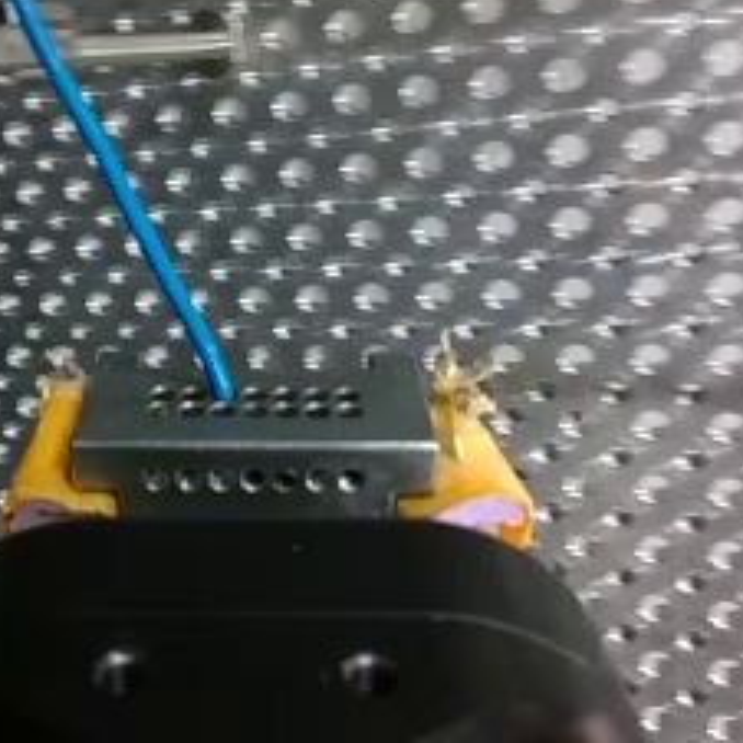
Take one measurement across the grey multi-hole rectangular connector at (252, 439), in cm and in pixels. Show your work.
Real span ≈ 4.3 cm
Endpoints: (73, 445), (431, 435)
Apparent span = √((431 - 73)² + (445 - 435)²) = 358 px
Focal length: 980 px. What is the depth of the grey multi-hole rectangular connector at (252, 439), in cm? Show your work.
Distance from the camera = focal length × real span / apparent span = 980 × 4.3 / 358 = 11.8 cm
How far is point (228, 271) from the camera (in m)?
0.325
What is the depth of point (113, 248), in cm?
34.0
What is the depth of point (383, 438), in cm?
11.5
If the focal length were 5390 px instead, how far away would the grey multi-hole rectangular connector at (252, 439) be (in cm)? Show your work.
Distance from the camera = focal length × real span / apparent span = 5390 × 4.3 / 358 = 64.7 cm
